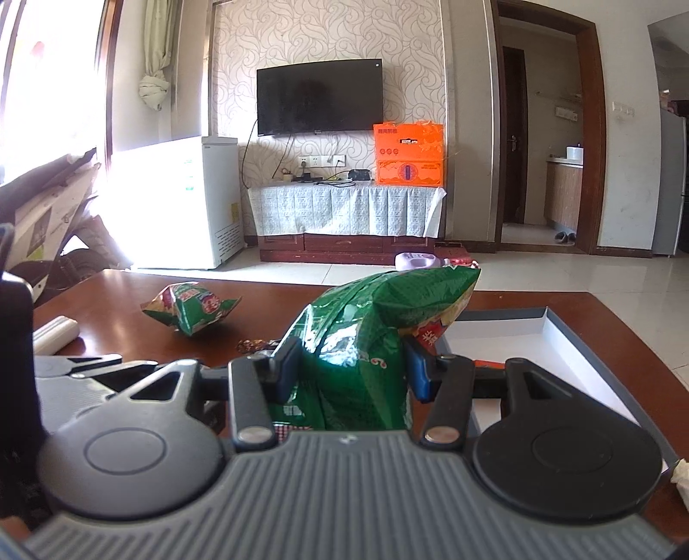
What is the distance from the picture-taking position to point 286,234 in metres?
2.11

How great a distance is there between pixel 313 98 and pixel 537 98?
272.1 centimetres

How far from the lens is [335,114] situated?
2.13 metres

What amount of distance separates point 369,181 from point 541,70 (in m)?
2.85

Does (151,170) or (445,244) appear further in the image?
(445,244)

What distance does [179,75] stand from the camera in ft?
7.12

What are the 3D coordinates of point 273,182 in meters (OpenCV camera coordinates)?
(-0.607, -0.640, 2.393)

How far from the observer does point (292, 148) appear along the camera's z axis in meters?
2.32

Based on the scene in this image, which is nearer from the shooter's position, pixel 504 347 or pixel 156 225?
pixel 504 347

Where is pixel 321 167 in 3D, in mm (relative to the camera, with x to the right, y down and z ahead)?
(-220, -731, 2341)

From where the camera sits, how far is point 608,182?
6.588 ft

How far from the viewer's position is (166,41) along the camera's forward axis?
1.94m

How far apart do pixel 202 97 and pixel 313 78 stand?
3.281 feet

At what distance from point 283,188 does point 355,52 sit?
46.94 inches

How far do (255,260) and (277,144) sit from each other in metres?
0.91

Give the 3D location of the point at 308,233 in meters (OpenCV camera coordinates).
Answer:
(-0.276, -0.198, 2.087)

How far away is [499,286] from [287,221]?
1.40 m

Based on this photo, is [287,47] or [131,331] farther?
[287,47]

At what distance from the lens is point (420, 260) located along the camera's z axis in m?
1.88

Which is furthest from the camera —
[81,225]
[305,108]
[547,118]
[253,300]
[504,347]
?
[547,118]

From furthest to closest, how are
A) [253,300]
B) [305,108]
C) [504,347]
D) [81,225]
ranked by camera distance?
1. [305,108]
2. [81,225]
3. [253,300]
4. [504,347]

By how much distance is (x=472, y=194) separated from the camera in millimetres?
2222

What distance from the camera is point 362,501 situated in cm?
4.3
